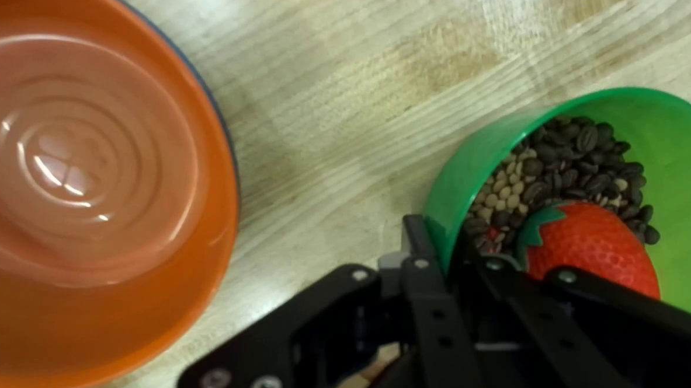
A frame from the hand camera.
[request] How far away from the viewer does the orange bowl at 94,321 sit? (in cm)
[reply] About 15.1 centimeters.
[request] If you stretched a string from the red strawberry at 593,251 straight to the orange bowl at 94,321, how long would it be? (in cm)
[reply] About 18.5 centimeters.
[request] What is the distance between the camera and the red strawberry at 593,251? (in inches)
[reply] About 6.4 inches.
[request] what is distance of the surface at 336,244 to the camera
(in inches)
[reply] About 7.4 inches.
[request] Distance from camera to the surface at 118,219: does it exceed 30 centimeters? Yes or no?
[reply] No.
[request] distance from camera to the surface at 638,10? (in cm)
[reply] About 17.5 centimeters.
